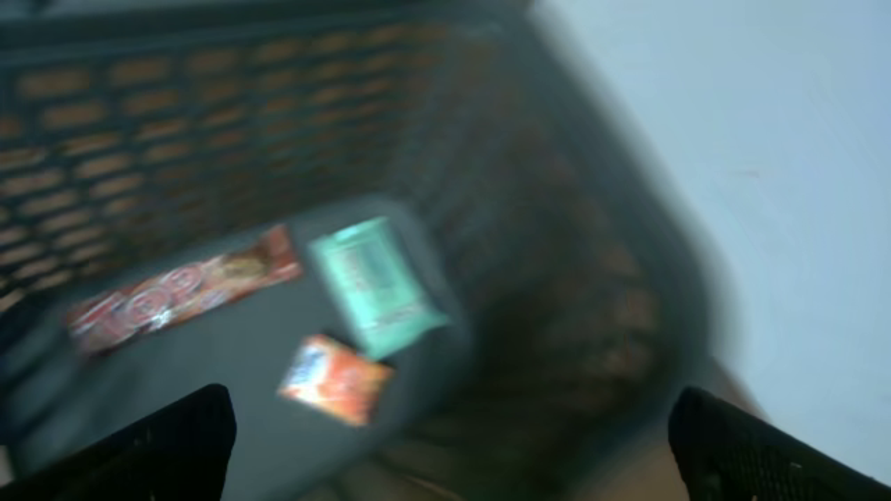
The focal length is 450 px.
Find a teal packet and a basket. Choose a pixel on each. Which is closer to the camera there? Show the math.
Teal packet: pixel (382, 301), depth ≈ 41.9 cm
Basket: pixel (209, 120), depth ≈ 29.1 cm
Depths: 29.1 < 41.9
Closer: basket
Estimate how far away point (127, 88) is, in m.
0.243
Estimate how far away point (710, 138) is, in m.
0.495
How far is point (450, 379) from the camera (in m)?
0.429
